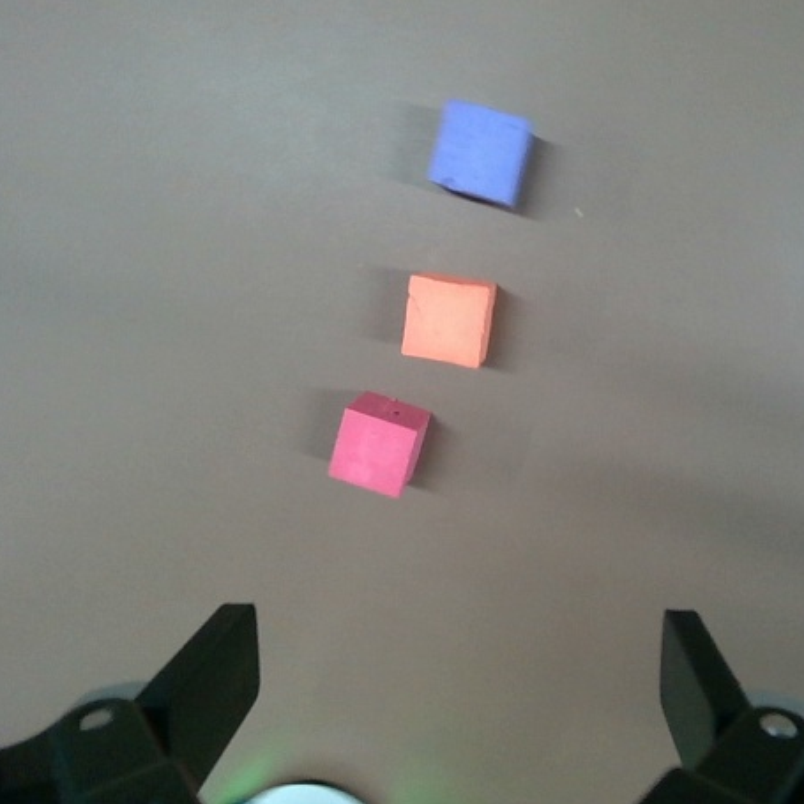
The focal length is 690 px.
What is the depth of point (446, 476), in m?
0.601
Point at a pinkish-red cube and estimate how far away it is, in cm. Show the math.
Location: (379, 444)
Endpoints: (363, 488), (393, 399)
Apparent size = sqrt((393 - 363)**2 + (488 - 399)**2) = 94 px
Physical size ~ 7.8 cm
Distance from the camera = focal length * physical size / apparent size = 690 * 7.8 / 94 = 57.3 cm
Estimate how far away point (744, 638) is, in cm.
61.5
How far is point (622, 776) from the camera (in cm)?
65.4
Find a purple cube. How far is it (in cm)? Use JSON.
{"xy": [477, 154], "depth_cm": 48.7}
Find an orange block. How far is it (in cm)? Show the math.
Location: (449, 320)
Endpoints: (405, 314), (492, 327)
Apparent size = sqrt((492 - 405)**2 + (327 - 314)**2) = 88 px
Physical size ~ 6.7 cm
Distance from the camera = focal length * physical size / apparent size = 690 * 6.7 / 88 = 52.5 cm
